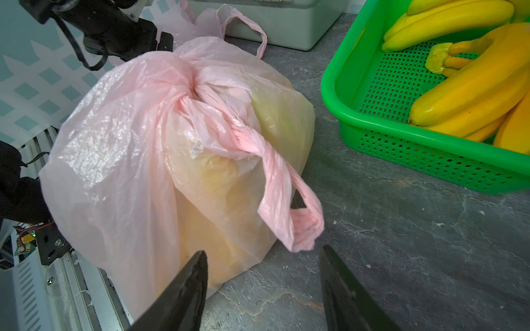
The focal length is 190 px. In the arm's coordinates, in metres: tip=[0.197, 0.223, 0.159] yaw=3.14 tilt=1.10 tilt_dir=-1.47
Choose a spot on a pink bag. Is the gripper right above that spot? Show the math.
Pink bag: pixel (168, 177)
Spot straight below the gripper: (287, 287)
Offset right in the image ≈ -0.063 m
Offset up in the image ≈ 0.050 m
Image right, in the arm's axes = (cos(yaw), sin(yaw)) = (cos(3.14), sin(3.14)) = (-1.000, 0.002)
Image up, in the arm's axes = (-sin(yaw), cos(yaw)) = (-0.002, -1.000)
Move = offset right * image right + offset up * image up = -0.063 * (-1.000, 0.002) + 0.050 * (-0.002, -1.000) = (0.063, -0.050) m
Target = tip + move = (0.197, 0.223) + (0.063, -0.050) = (0.260, 0.173) m
Distance to move = sqrt(0.063^2 + (-0.050)^2) = 0.080 m
Lined up (within 0.02 m)? 0.080 >= 0.02, so no
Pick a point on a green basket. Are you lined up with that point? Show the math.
Green basket: pixel (374, 83)
Spot straight below the gripper: (287, 287)
Offset right in the image ≈ 0.184 m
Offset up in the image ≈ 0.294 m
Image right, in the arm's axes = (cos(yaw), sin(yaw)) = (cos(3.14), sin(3.14)) = (-1.000, 0.002)
Image up, in the arm's axes = (-sin(yaw), cos(yaw)) = (-0.002, -1.000)
Move = offset right * image right + offset up * image up = 0.184 * (-1.000, 0.002) + 0.294 * (-0.002, -1.000) = (-0.185, -0.294) m
Target = tip + move = (0.197, 0.223) + (-0.185, -0.294) = (0.012, -0.071) m
Distance to move = sqrt((-0.185)^2 + (-0.294)^2) = 0.347 m
Lined up (within 0.02 m)? 0.347 >= 0.02, so no
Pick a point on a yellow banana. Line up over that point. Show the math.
Yellow banana: pixel (473, 84)
Spot straight below the gripper: (287, 287)
Offset right in the image ≈ 0.212 m
Offset up in the image ≈ 0.156 m
Image right, in the arm's axes = (cos(yaw), sin(yaw)) = (cos(3.14), sin(3.14)) = (-1.000, 0.002)
Image up, in the arm's axes = (-sin(yaw), cos(yaw)) = (-0.002, -1.000)
Move = offset right * image right + offset up * image up = 0.212 * (-1.000, 0.002) + 0.156 * (-0.002, -1.000) = (-0.212, -0.156) m
Target = tip + move = (0.197, 0.223) + (-0.212, -0.156) = (-0.015, 0.067) m
Distance to move = sqrt((-0.212)^2 + (-0.156)^2) = 0.263 m
Lined up before moving (within 0.02 m)? 0.263 >= 0.02, so no
